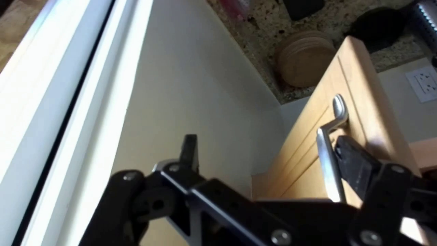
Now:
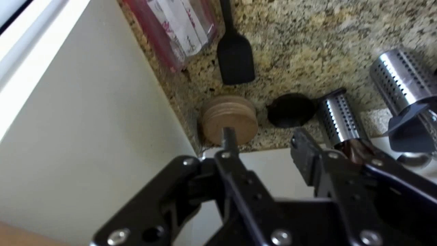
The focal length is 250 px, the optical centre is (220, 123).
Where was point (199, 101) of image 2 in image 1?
[271, 48]
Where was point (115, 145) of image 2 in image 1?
[208, 84]
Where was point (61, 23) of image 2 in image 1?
out of view
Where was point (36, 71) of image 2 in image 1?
[141, 26]
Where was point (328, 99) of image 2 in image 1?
[420, 3]
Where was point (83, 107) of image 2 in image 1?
[178, 52]
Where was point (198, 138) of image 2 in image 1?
[277, 85]
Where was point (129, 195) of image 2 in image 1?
[228, 126]
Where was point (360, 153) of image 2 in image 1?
out of view
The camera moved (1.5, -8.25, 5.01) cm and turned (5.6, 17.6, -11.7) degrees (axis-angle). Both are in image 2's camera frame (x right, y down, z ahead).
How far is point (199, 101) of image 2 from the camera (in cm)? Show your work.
Same point in image 1: (271, 48)
Lens distortion: small
Corrected for the turn = (271, 48) rotated by (-5.6, -17.6, 11.7) degrees = (205, 79)
Disparity in y = 79 - 101 = -22 px
Pixels from centre = 79 - 123 = -44 px
Depth = (focal length · move down - pixels from centre · move ahead) / disparity = (250 · (-8.25) - (-44) · 5.01) / (-22) = (-2062.5 - (-220.44)) / (-22) = -1842.06 / (-22) = 83.7 cm
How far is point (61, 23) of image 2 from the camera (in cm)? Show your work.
Same point in image 1: out of view, so can't triangulate
Depth by eye ≈ 36.0 cm
